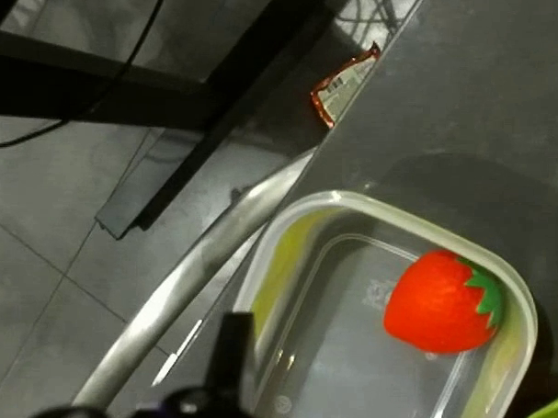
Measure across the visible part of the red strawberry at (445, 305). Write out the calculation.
Real size ≈ 4.5 cm
Edges: (397, 281), (495, 330)
Size in pixels = √((495 − 397)² + (330 − 281)²) = 110 px
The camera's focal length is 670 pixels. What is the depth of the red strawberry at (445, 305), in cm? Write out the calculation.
Distance from the camera = focal length × real size ÷ size in pixels = 670 × 4.5 ÷ 110 = 27.4 cm
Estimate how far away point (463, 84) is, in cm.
30.2
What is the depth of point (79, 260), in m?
1.345
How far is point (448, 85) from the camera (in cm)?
30.3
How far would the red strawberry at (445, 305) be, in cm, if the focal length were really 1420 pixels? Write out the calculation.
Distance from the camera = focal length × real size ÷ size in pixels = 1420 × 4.5 ÷ 110 = 58.1 cm
